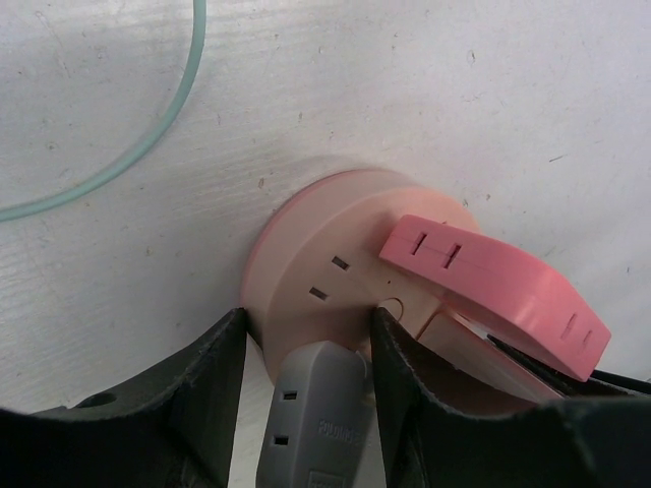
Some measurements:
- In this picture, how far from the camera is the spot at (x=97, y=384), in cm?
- 14 cm, roughly.
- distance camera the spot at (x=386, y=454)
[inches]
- Its depth is about 4 in.
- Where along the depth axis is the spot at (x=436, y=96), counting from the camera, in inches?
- Roughly 6 in.
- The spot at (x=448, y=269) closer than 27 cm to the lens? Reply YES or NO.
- YES
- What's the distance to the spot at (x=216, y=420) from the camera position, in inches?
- 4 in or so.
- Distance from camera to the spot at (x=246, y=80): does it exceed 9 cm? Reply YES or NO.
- YES
